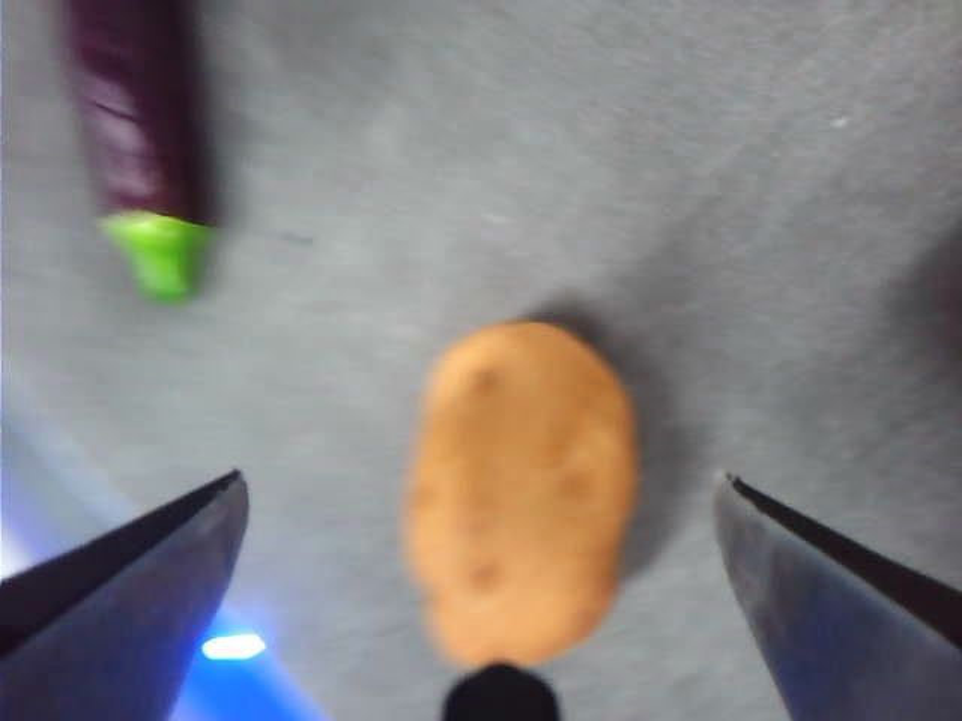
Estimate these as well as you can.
**The green stem, left of the hand or right of it? Answer in JSON.**
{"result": "left"}

**Distance between end-effector fingertips and the potato, in millimeters? Answer in JSON.**
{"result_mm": 46}

**How much more must the gripper move forward for its fingers to be level with the green stem, in millimeters? Answer in JSON.**
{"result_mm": 127}

